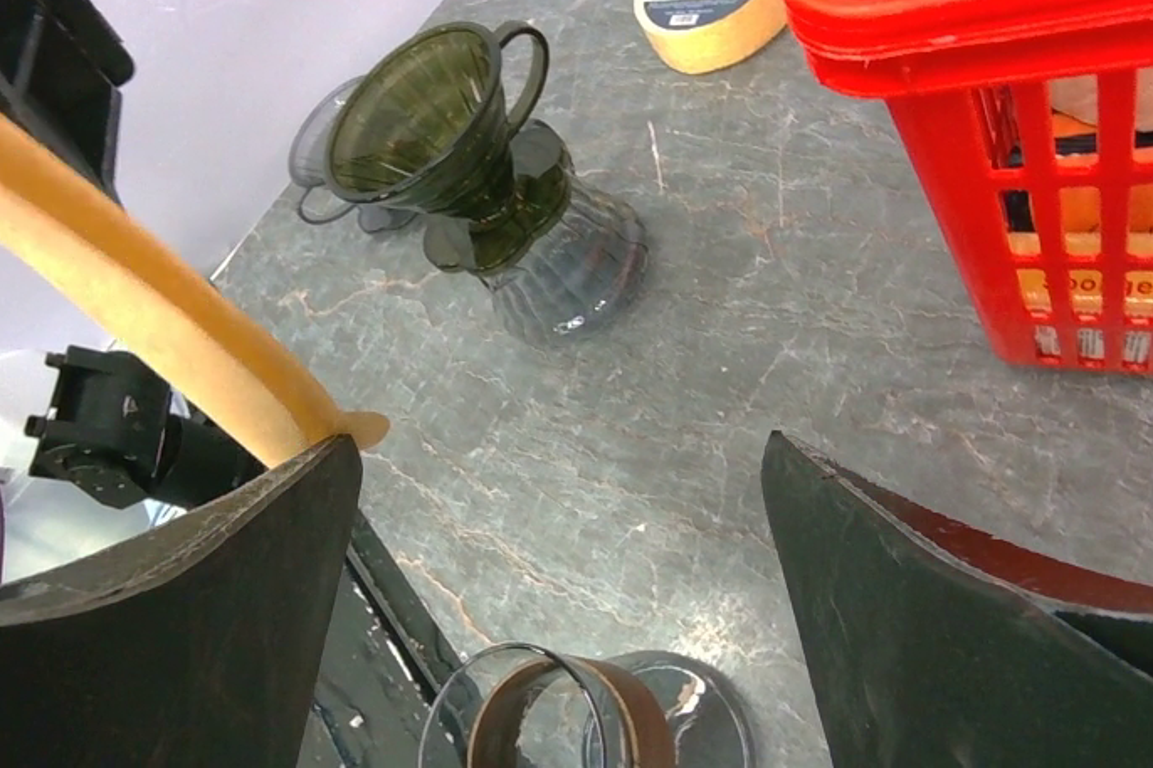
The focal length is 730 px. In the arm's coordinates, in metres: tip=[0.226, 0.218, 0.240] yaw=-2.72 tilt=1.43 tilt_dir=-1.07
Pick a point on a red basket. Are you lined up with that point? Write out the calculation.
Red basket: pixel (1113, 226)
Where the gripper would land if lowered straight down: (806, 629)
Error right in the picture ~ 0.128 m
Error up in the picture ~ 0.073 m
Picture right, in the arm's axes = (cos(yaw), sin(yaw)) = (cos(-2.72), sin(-2.72)) = (-0.912, -0.409)
Picture up, in the arm's axes = (-sin(yaw), cos(yaw)) = (0.409, -0.912)
Move = error right * picture right + error up * picture up = 0.128 * (-0.912, -0.409) + 0.073 * (0.409, -0.912) = (-0.087, -0.119) m
New position = tip + move = (0.226, 0.218) + (-0.087, -0.119) = (0.139, 0.099) m
Distance to move = sqrt((-0.087)**2 + (-0.119)**2) = 0.147 m
Lined up (within 0.02 m)? 0.147 >= 0.02, so no
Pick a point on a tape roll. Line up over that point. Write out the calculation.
Tape roll: pixel (706, 2)
Where the gripper would land if lowered straight down: (806, 629)
Error right in the picture ~ 0.013 m (measured parallel to the ground, though from here the point appears left of the landing spot)
Error up in the picture ~ 0.380 m
Picture right, in the arm's axes = (cos(yaw), sin(yaw)) = (cos(-2.72), sin(-2.72)) = (-0.912, -0.409)
Picture up, in the arm's axes = (-sin(yaw), cos(yaw)) = (0.409, -0.912)
Move = error right * picture right + error up * picture up = 0.013 * (-0.912, -0.409) + 0.380 * (0.409, -0.912) = (0.144, -0.352) m
New position = tip + move = (0.226, 0.218) + (0.144, -0.352) = (0.370, -0.134) m
Distance to move = sqrt(0.144**2 + (-0.352)**2) = 0.380 m
Lined up to begin with (within 0.02 m)? 0.380 >= 0.02, so no
